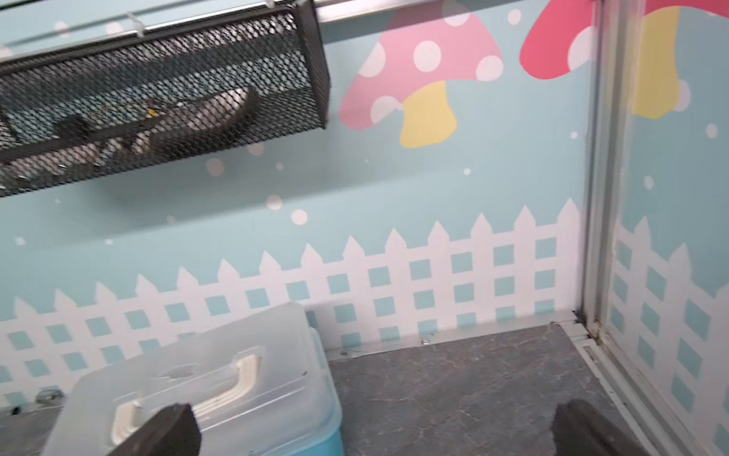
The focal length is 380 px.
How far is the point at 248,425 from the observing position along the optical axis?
14.14 inches

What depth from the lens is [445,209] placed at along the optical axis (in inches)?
20.62

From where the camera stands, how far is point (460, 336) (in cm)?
58.2

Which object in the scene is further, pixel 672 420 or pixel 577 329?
pixel 577 329

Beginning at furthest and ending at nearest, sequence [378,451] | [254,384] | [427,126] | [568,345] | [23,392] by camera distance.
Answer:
[23,392] > [568,345] > [427,126] > [378,451] > [254,384]

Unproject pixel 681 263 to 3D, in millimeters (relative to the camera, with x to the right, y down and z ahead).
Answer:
(334, 34, 396)

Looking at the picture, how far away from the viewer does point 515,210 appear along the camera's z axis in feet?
1.728

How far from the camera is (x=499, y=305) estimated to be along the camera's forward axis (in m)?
0.588

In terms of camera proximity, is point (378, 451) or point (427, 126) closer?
point (378, 451)

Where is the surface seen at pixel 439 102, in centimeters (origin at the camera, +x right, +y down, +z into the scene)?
(9.3, -14.5, 46.6)

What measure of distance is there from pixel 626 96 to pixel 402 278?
0.351m

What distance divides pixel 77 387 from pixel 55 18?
37.2 cm

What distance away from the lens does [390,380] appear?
0.514m

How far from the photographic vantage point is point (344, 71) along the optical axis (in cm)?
45.0

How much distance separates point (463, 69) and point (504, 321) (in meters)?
0.357

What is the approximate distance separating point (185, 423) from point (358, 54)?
0.420m

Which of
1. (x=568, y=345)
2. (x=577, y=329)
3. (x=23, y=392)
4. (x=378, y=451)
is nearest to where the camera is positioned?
(x=378, y=451)

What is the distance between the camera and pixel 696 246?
37.2cm

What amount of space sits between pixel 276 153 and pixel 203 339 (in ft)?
0.729

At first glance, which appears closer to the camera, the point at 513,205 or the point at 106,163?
the point at 106,163

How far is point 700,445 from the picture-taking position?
1.364 feet

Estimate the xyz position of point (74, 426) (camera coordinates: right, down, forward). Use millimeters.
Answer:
(-272, 173, 373)

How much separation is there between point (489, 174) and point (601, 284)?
226mm
